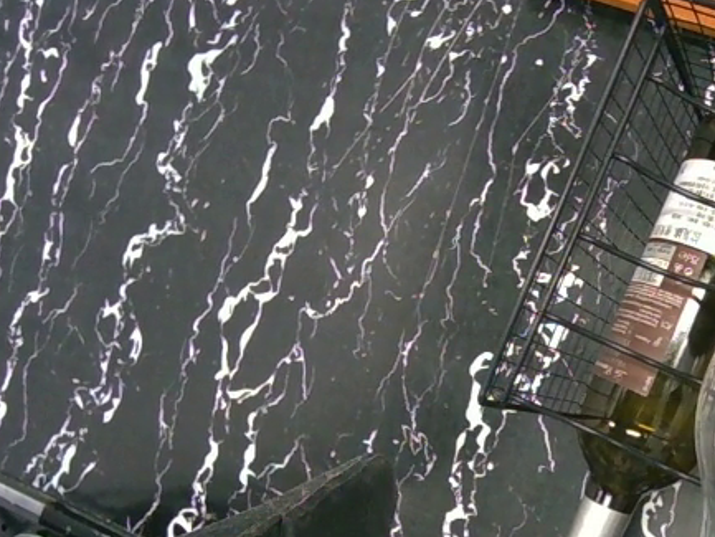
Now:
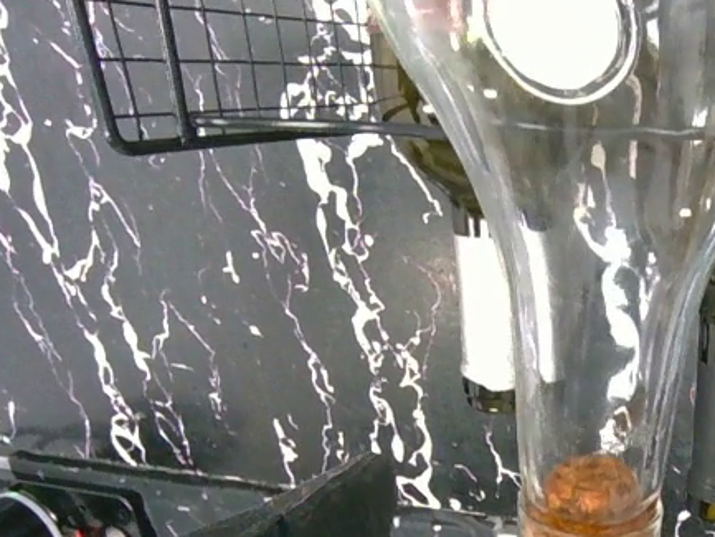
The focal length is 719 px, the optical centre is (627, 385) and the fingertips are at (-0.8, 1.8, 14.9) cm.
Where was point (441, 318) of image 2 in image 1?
out of view
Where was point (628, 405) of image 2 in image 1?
out of view
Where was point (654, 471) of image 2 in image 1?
out of view
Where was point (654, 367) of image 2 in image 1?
out of view
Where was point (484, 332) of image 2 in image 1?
out of view
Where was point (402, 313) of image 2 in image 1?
[488, 523]
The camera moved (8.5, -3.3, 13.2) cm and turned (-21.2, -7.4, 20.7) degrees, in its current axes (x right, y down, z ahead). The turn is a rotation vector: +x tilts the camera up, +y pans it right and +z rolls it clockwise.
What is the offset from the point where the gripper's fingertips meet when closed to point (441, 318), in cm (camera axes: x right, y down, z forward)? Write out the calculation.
Match in image 1: out of view, so can't triangulate
Depth by eye ≈ 34.0 cm
Right of the camera = (x − centre x) × depth / focal length = (441 − 627) × 34.0 / 719 = -8.8 cm
Down from the camera = (y − centre y) × depth / focal length = (318 − 385) × 34.0 / 719 = -3.2 cm
From the fingertips = (right, down, depth) − fingertips = (-8.8, -3.2, 34.0) − (-0.8, 1.8, 14.9) = (-8.0, -5.0, 19.1) cm
Between the fingers? no
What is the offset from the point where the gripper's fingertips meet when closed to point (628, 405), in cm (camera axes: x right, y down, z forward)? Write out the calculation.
Match in image 1: out of view, so can't triangulate
Depth by eye ≈ 13.2 cm
Right of the camera = (x − centre x) × depth / focal length = (628 − 627) × 13.2 / 719 = 0.0 cm
Down from the camera = (y − centre y) × depth / focal length = (405 − 385) × 13.2 / 719 = 0.4 cm
From the fingertips = (right, down, depth) − fingertips = (0.0, 0.4, 13.2) − (-0.8, 1.8, 14.9) = (0.8, -1.4, -1.7) cm
Between the fingers? no
